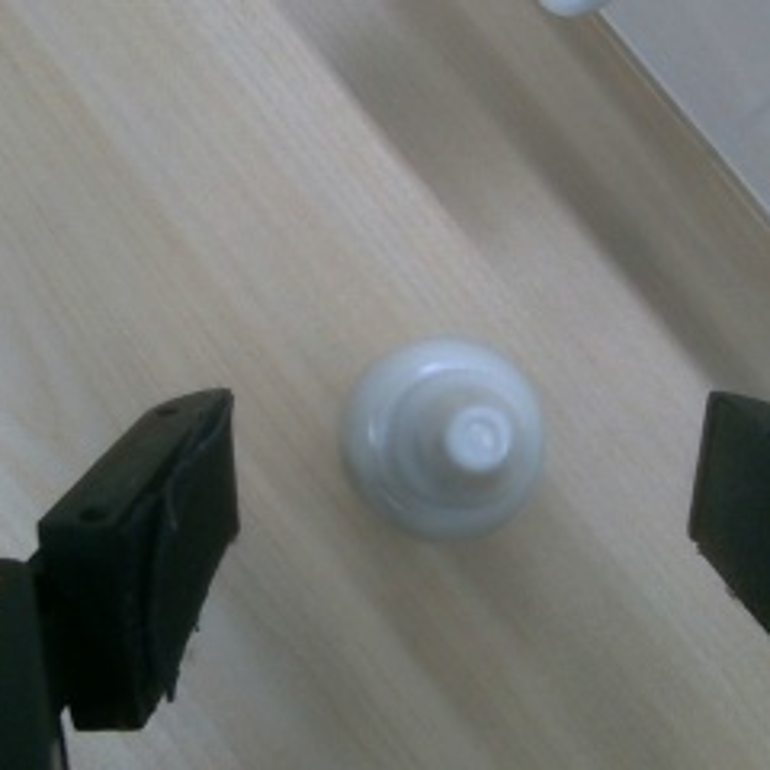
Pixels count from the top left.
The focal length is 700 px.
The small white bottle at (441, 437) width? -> 1.6 inches
